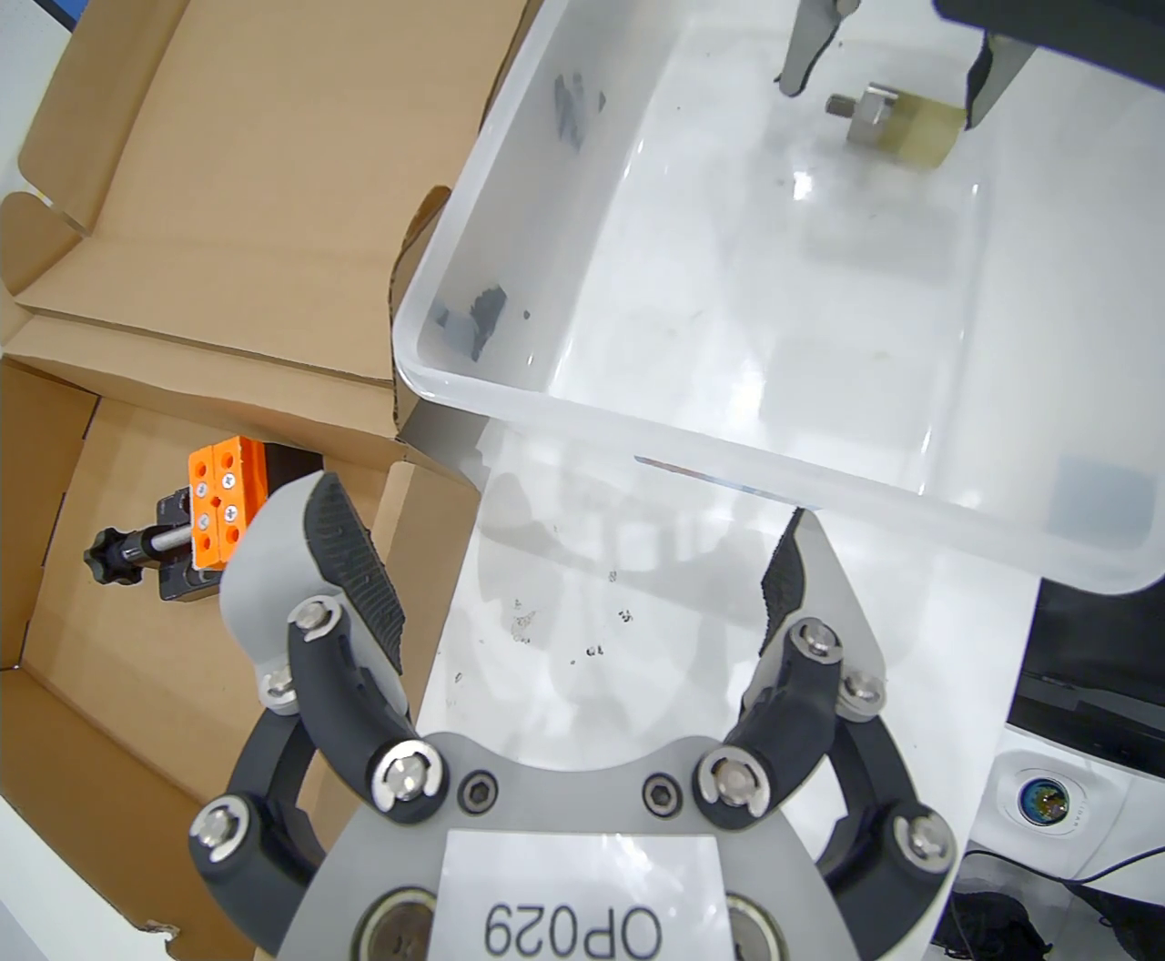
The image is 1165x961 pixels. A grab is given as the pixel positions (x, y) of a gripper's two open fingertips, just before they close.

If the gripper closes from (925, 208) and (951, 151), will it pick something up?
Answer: No

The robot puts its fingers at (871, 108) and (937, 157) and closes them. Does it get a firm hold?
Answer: No

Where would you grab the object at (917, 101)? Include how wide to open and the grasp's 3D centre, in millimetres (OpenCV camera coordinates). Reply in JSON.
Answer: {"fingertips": [[915, 162], [924, 92]], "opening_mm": 44, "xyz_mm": [167, -168, 186]}

